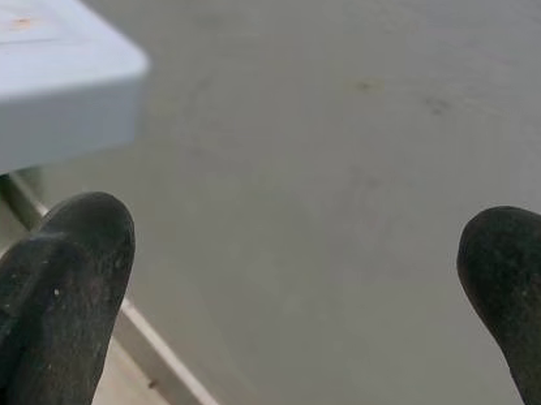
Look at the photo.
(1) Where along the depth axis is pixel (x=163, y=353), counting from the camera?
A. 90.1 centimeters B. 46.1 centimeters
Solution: A
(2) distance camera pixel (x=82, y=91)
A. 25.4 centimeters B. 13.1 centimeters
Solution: A
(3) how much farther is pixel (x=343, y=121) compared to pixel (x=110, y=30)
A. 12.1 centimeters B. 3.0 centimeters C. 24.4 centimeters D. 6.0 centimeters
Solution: C
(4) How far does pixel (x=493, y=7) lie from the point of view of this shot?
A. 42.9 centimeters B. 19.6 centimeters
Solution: A
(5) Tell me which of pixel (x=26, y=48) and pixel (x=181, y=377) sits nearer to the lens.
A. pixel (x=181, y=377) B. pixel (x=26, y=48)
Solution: B
